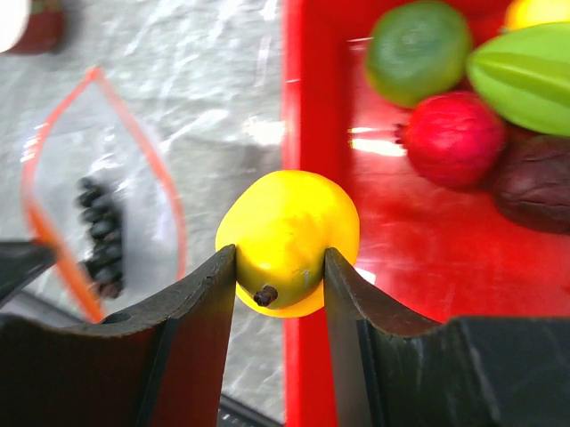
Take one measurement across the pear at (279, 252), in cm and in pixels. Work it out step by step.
Actual span: about 6.8 cm
Edge pixels: (243, 302), (332, 181)
Span in pixels = sqrt((332 - 243)^2 + (302 - 181)^2) = 150 px
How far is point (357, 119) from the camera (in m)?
0.313
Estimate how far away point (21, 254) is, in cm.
21.0
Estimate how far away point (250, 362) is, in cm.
38.0
